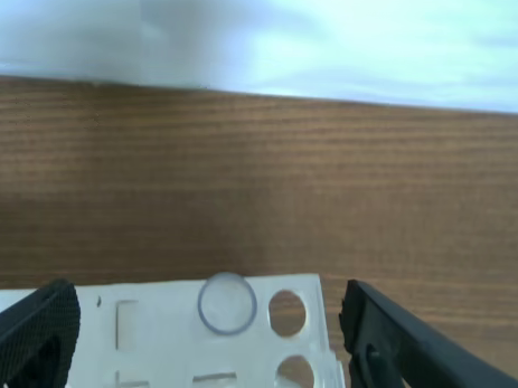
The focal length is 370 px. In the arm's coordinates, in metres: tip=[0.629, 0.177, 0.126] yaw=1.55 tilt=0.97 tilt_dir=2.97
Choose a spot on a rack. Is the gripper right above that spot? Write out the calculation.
Rack: at (188, 320)
Where the gripper would land: (196, 305)
Gap right in the image: about -0.003 m
Gap up in the image: about -0.006 m
Image right, in the arm's axes = (cos(yaw), sin(yaw)) = (cos(1.55), sin(1.55)) = (0.021, 1.000)
Image up, in the arm's axes = (-sin(yaw), cos(yaw)) = (-1.000, 0.021)
Move = gap right * image right + gap up * image up = -0.003 * (0.021, 1.000) + (-0.006) * (-1.000, 0.021) = (0.006, -0.003) m
Goal = tip + move = (0.629, 0.177) + (0.006, -0.003) = (0.635, 0.174) m
Distance to move = sqrt(0.006^2 + (-0.003)^2) = 0.007 m
Lined up (within 0.02 m)? 0.007 < 0.02, so yes
